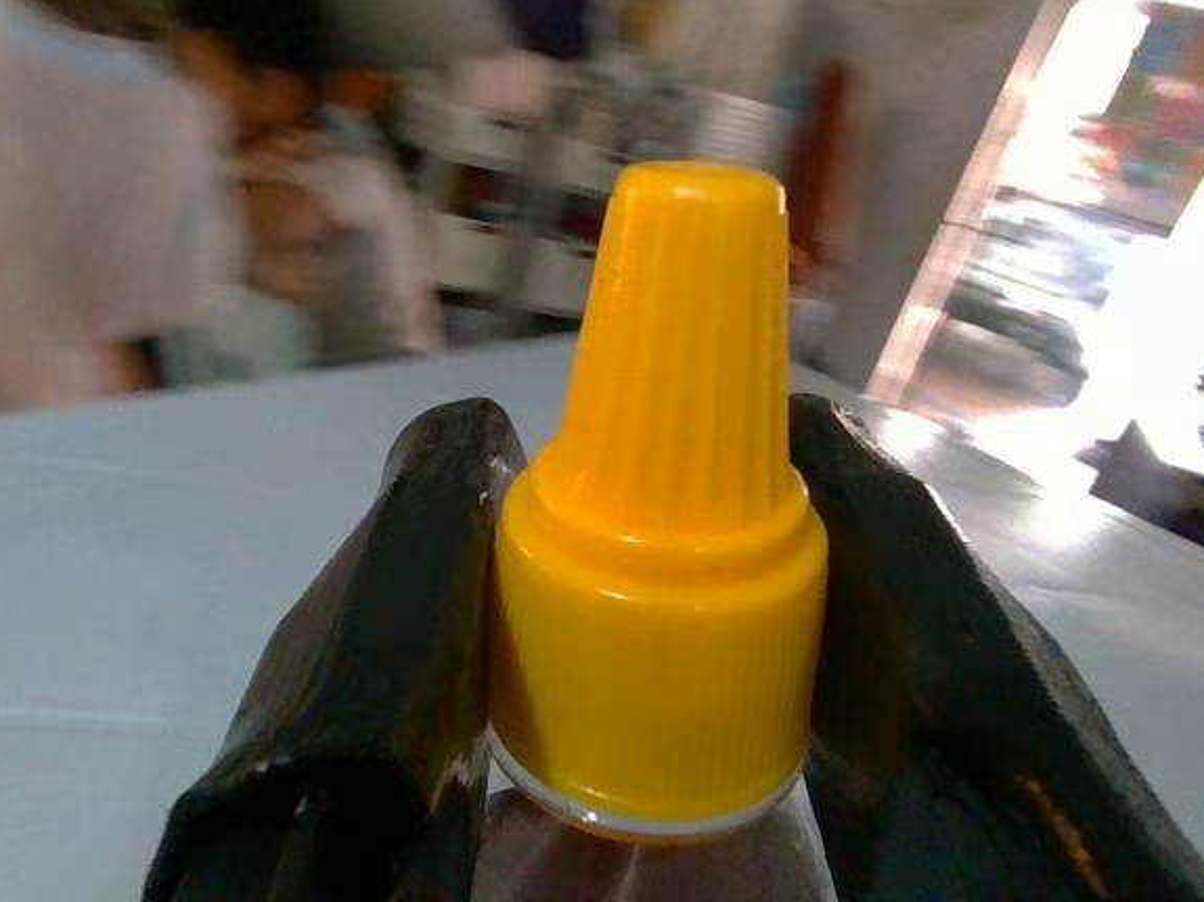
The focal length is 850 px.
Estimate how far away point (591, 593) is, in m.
0.06
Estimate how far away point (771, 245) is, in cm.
6.2
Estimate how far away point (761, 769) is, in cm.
6.8
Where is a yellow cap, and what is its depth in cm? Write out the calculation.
Pixel: (660, 545)
Endpoints: (647, 831), (682, 164)
Span in the image = sqrt((682 - 647)^2 + (831 - 164)^2) = 668 px
Physical span ≈ 5.2 cm
Distance from the camera = focal length * physical span / span in the image = 850 * 5.2 / 668 = 6.6 cm
